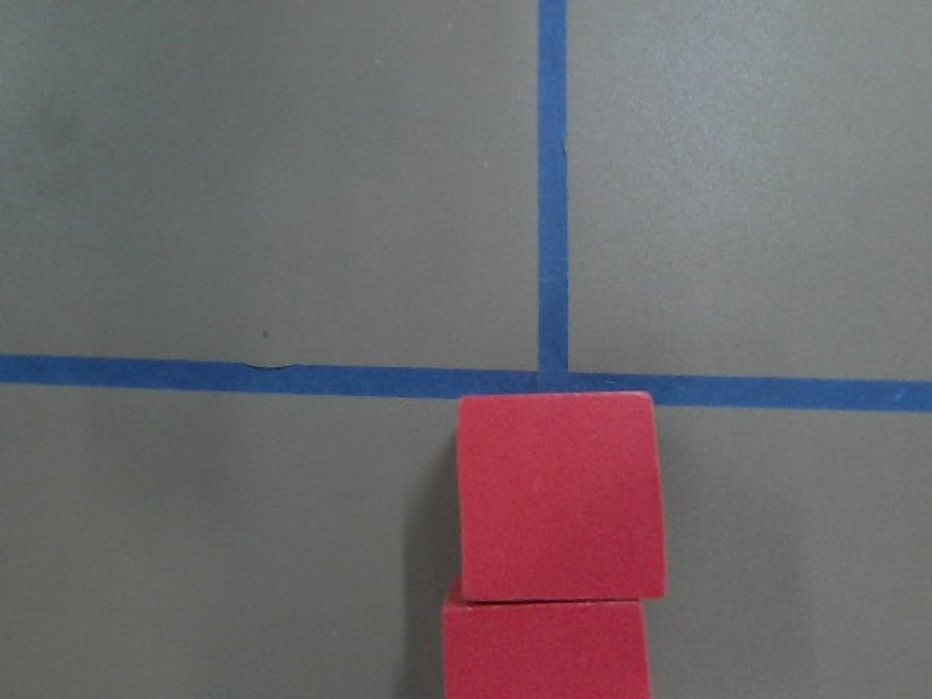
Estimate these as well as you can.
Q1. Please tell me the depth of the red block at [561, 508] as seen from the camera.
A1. 168 millimeters

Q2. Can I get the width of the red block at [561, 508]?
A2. 50 millimeters

